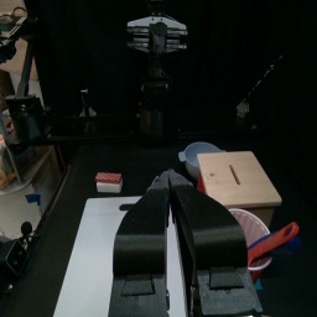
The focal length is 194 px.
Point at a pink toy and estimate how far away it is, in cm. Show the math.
Location: (110, 182)
Edges: (95, 182), (122, 182)
Size in the image = 122 − 95 = 27 px
Physical size ≈ 7.8 cm
Distance = focal length × physical size / size in the image = 194 × 7.8 / 27 = 56.0 cm
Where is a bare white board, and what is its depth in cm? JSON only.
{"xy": [99, 254], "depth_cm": 44.2}
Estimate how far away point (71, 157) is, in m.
0.712
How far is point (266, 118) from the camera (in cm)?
78.3
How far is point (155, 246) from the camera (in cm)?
7.1
